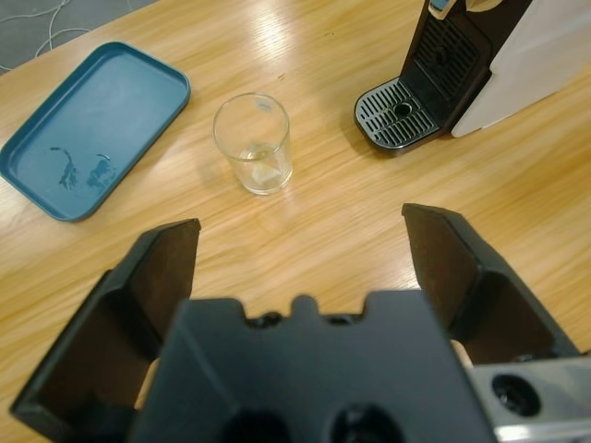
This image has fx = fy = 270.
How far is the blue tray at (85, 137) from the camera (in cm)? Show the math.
Real span ~ 24.2 cm
Opposite edges: (31, 199), (151, 58)
Apparent span = sqrt((151 - 31)**2 + (199 - 58)**2) = 185 px
Depth = focal length * real span / apparent span = 270 * 24.2 / 185 = 35.3 cm
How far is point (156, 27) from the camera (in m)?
0.40
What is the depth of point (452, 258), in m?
0.09
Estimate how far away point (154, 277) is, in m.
0.09
